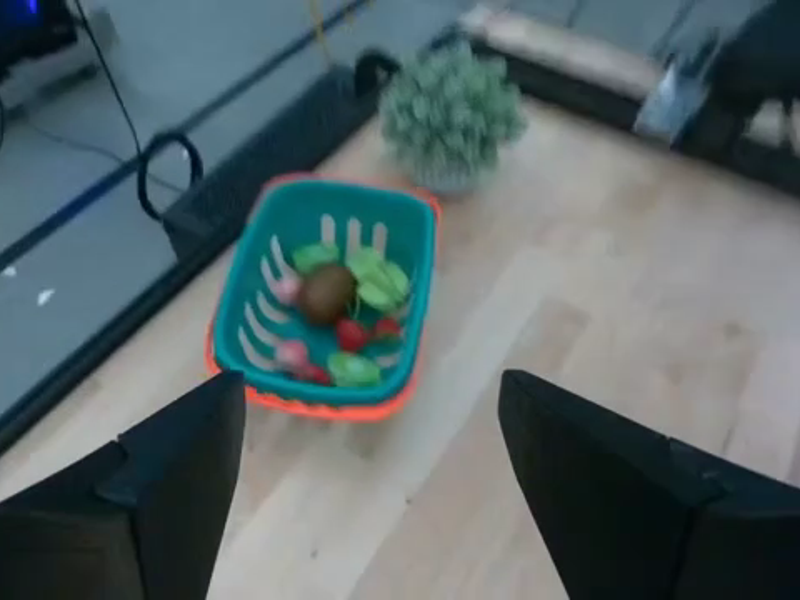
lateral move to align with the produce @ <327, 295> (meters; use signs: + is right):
-0.012
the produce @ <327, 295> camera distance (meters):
0.496
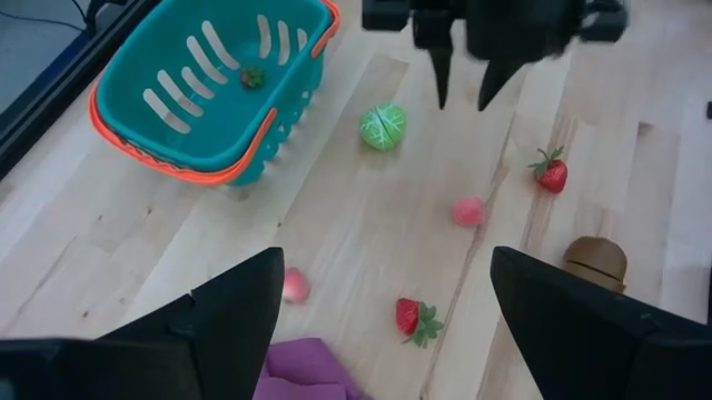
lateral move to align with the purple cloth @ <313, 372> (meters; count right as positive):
-0.050
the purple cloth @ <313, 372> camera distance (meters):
0.306
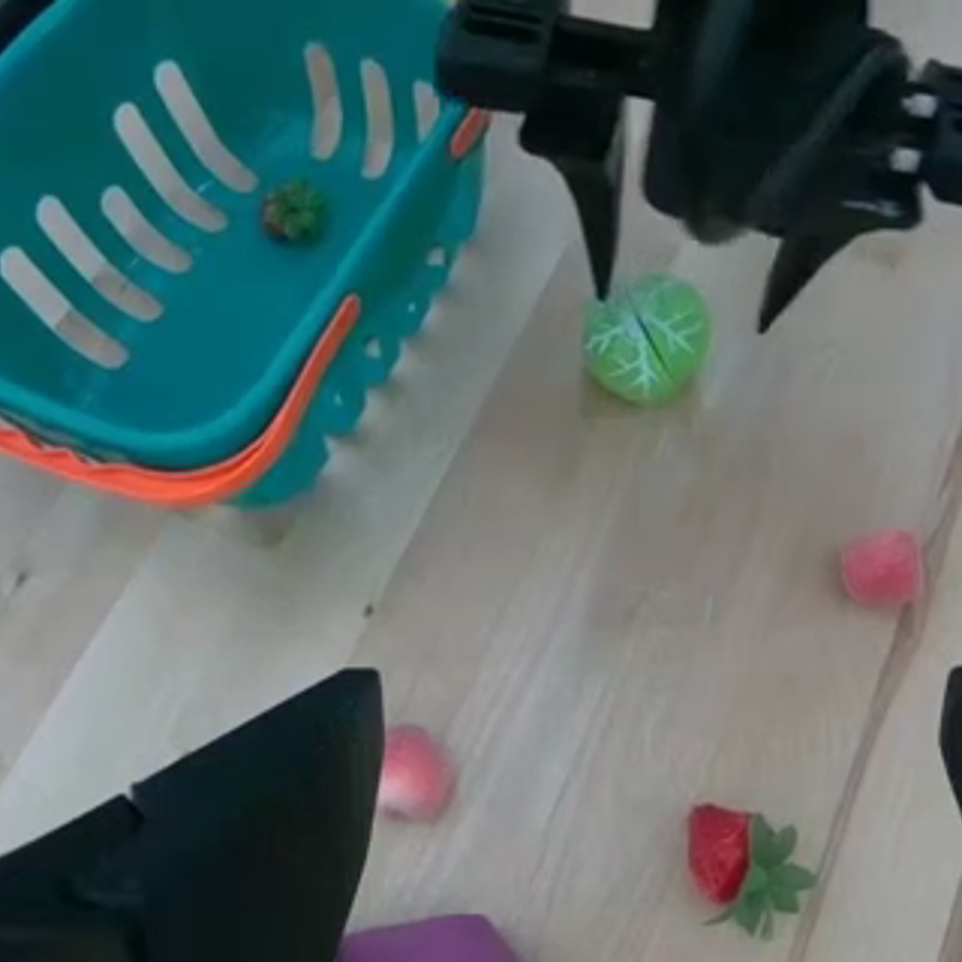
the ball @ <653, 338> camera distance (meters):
0.375
